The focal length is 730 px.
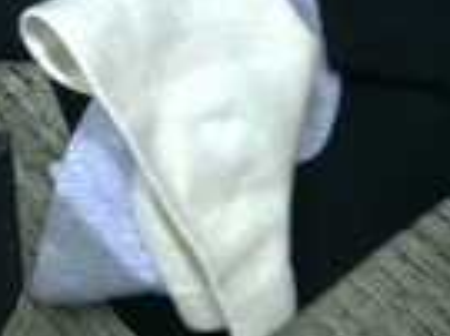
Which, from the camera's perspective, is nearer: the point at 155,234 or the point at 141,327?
the point at 155,234

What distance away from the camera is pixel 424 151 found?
0.850 ft

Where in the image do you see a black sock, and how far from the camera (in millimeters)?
(421,5), 260 millimeters

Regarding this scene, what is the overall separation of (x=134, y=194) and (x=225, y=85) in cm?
4.8

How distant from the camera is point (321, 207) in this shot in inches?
10.21

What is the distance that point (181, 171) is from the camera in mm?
232

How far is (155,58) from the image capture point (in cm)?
23.2

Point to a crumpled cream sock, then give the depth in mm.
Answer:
(211, 114), 237 mm

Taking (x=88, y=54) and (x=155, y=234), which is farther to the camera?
(x=155, y=234)

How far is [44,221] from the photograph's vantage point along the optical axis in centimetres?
27.6

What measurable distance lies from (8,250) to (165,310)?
17.3 centimetres

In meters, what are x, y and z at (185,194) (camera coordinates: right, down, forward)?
(-0.012, 0.008, 0.232)

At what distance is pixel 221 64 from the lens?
0.24 metres

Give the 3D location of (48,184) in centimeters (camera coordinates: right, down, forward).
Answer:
(-6.6, 0.6, 27.7)

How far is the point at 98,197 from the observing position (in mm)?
252

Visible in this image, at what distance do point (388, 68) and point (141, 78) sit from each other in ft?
0.29

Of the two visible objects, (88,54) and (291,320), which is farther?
(291,320)

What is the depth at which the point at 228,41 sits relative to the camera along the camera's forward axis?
0.24 meters

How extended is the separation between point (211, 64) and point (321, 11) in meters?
0.05
